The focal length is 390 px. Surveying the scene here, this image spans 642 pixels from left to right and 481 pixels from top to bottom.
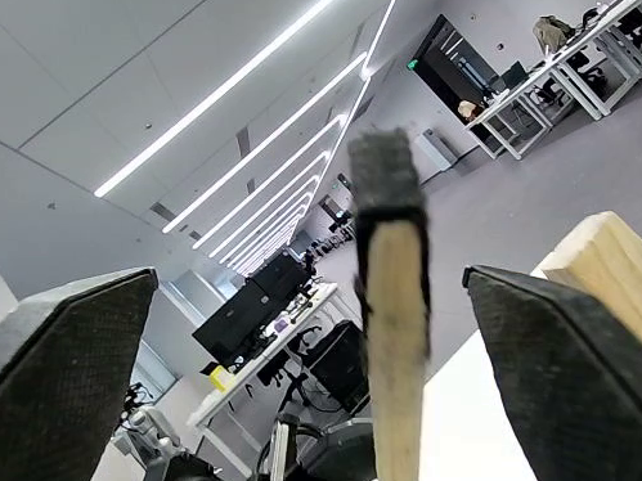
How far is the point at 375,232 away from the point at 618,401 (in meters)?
0.047

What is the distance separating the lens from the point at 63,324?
2.58 inches

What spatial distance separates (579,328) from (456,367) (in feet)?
2.140

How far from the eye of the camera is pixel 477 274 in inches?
3.49

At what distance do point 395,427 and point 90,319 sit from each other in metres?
0.075

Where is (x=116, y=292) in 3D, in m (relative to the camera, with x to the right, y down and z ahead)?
(-0.043, 0.011, 0.081)

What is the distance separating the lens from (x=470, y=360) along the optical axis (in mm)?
639

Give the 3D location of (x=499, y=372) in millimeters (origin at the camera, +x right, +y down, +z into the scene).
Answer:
(39, 29, 85)

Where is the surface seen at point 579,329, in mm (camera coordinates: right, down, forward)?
(40, 14, 62)

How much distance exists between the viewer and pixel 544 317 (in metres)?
0.068

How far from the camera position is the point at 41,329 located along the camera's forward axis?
0.202 feet

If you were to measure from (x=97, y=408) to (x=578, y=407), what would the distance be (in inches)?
3.29

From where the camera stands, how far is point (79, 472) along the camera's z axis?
0.067 metres

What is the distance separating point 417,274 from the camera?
84 mm

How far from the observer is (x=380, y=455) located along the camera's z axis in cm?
10.5

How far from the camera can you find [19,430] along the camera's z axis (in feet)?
0.182
